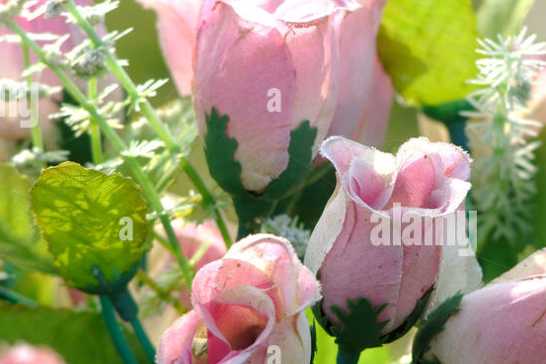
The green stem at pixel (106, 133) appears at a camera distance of 419 millimeters.
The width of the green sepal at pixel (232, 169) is 23 millimeters.
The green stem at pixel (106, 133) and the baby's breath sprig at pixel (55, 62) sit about 17 millimeters from each other.
